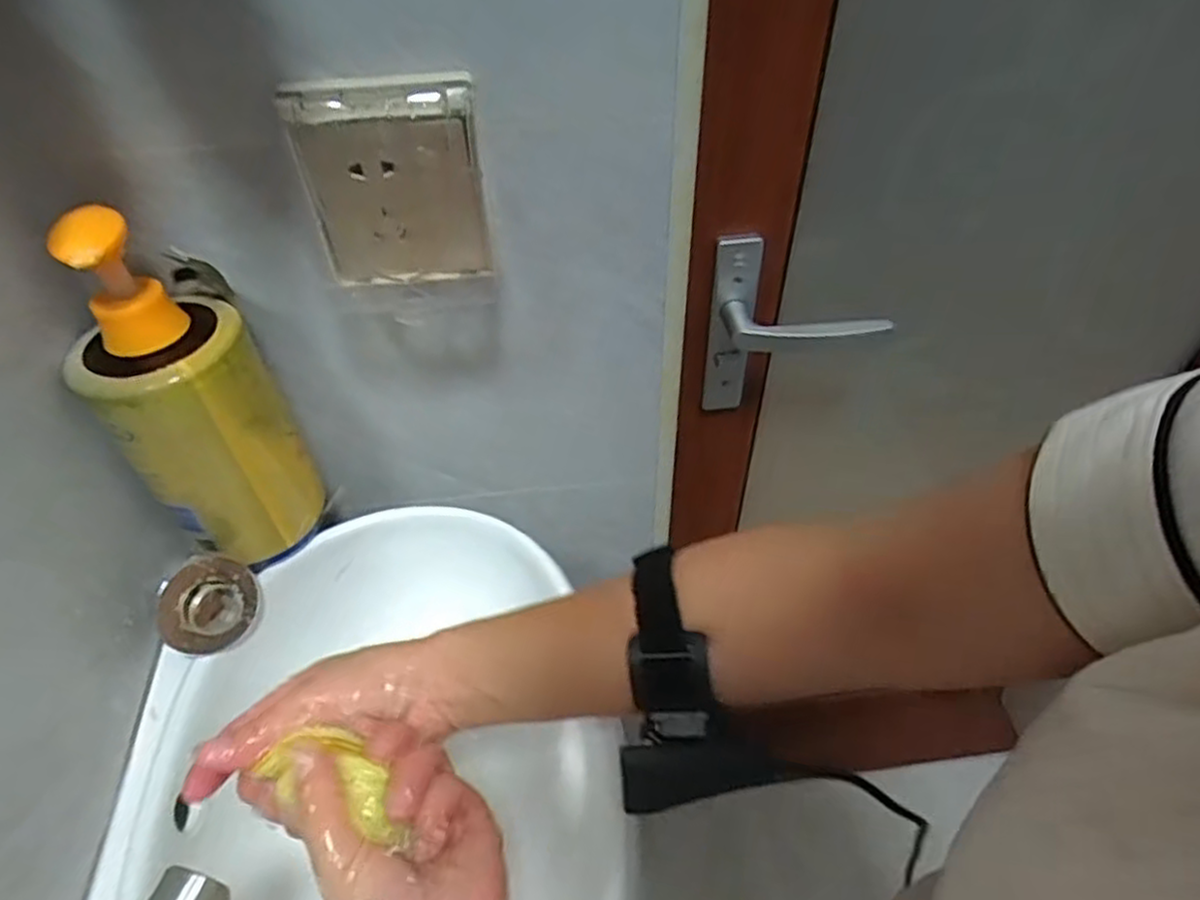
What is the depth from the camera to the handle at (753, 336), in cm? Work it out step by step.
Opposite edges: (709, 323), (894, 323)
Physical span across the line of sight ≈ 15.7 cm
Apparent span = 894 − 709 = 185 px
Focal length ≈ 710 px
Distance from the camera = focal length × physical span ÷ apparent span = 710 × 15.7 ÷ 185 = 60.3 cm
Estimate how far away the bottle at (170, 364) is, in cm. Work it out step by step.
Opposite edges: (54, 224), (308, 537)
Physical span across the line of sight ≈ 24.0 cm
Apparent span = √((308 − 54)² + (537 − 224)²) = 403 px
Distance from the camera = focal length × physical span ÷ apparent span = 710 × 24.0 ÷ 403 = 42.3 cm
